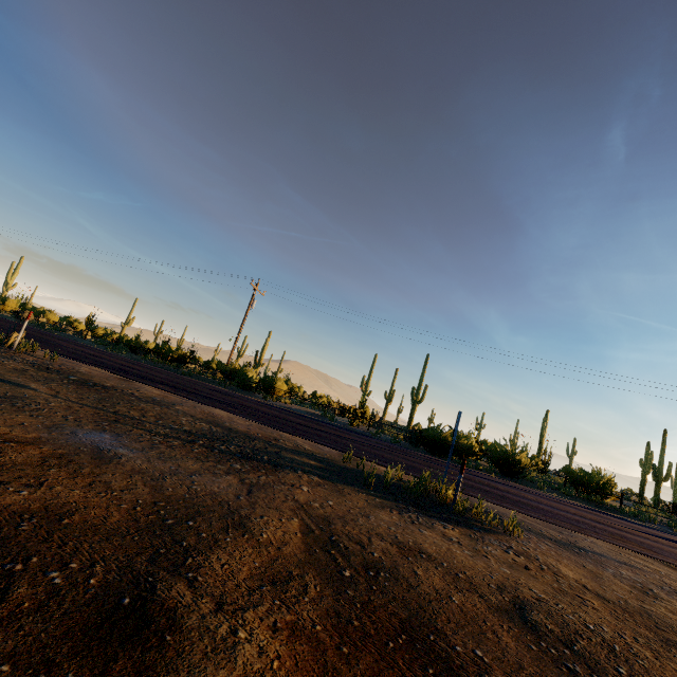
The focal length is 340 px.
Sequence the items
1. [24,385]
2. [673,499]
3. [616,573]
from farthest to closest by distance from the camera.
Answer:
[673,499] > [24,385] > [616,573]

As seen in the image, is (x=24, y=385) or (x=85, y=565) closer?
(x=85, y=565)

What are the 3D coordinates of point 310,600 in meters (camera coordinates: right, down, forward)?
(-0.20, 1.89, 2.45)

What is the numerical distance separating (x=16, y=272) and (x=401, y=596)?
71.5 meters

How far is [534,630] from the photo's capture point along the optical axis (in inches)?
117

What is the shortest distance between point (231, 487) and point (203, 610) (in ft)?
7.23

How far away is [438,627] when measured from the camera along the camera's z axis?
2.58 m

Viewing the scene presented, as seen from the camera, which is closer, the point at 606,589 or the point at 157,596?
the point at 157,596

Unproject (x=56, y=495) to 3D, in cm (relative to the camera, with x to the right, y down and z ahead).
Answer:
(-235, 131, 282)

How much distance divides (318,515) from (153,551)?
2029 mm

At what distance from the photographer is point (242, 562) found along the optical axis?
2.64m

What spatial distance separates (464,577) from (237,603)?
2558 millimetres

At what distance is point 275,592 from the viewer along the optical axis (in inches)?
94.9

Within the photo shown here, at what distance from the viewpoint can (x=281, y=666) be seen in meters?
1.78

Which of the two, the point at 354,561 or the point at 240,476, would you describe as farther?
the point at 240,476

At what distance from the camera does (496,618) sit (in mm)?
2980

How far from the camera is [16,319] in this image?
1054 inches

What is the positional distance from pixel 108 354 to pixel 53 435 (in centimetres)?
1675

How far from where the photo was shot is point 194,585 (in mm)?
2205

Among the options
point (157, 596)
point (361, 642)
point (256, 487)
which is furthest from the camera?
point (256, 487)

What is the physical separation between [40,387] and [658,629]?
9.64 metres

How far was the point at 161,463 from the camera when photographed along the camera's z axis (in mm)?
4207

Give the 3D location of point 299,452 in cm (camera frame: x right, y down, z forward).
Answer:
(-84, 249, 740)
